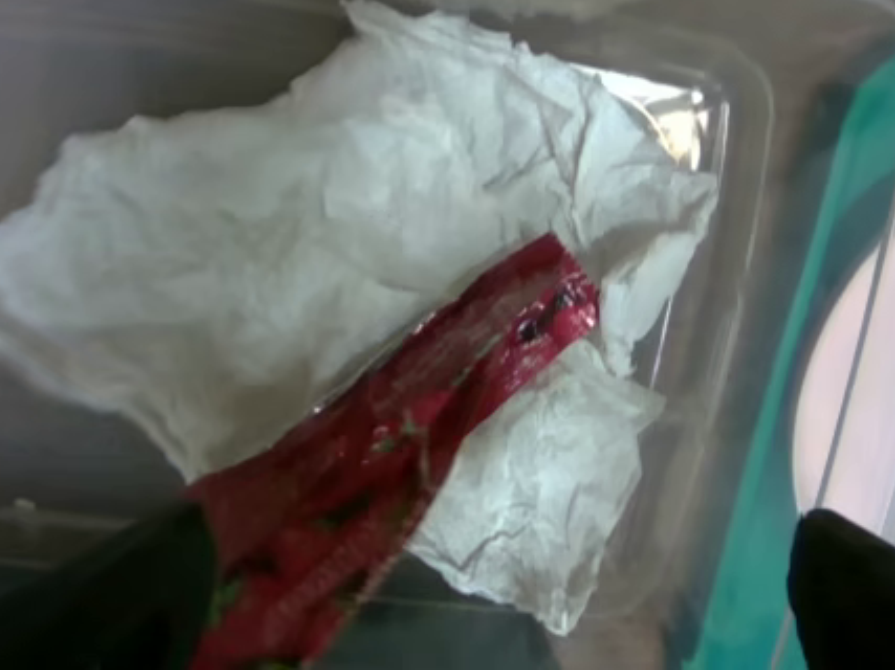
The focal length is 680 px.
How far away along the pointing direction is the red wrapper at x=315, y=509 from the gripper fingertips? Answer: ~5.9 cm
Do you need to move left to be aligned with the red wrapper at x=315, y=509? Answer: Yep
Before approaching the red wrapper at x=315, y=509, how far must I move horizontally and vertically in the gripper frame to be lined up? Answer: 4.7 cm left, then 5.1 cm down
